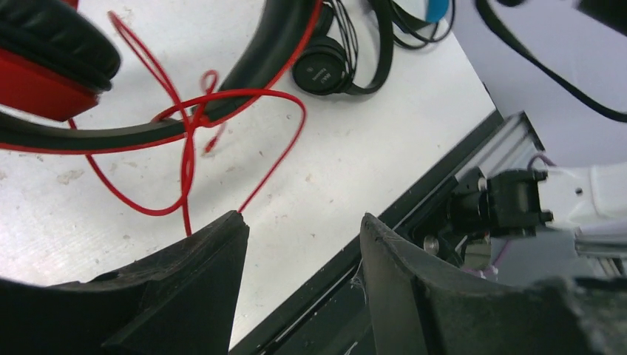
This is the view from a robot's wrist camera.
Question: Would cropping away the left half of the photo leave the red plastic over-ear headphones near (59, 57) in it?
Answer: no

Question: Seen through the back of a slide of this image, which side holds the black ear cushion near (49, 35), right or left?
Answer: right

